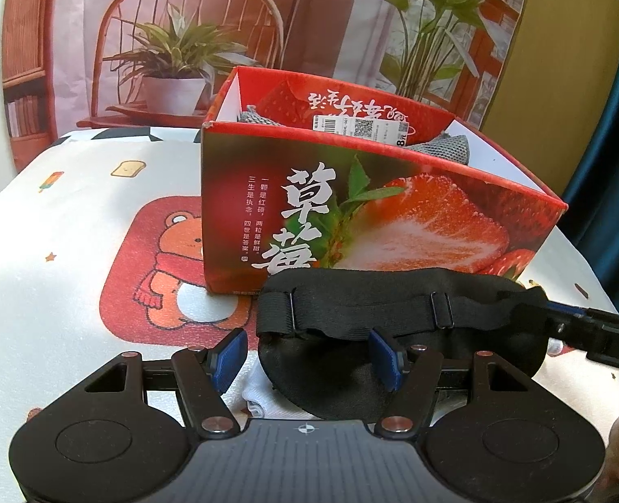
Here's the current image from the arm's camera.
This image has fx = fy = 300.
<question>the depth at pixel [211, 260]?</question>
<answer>Maybe 19.3cm.</answer>
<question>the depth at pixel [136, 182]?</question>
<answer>Maybe 30.8cm.</answer>
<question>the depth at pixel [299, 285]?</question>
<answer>Maybe 14.6cm.</answer>
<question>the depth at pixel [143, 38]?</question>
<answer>Maybe 43.0cm.</answer>
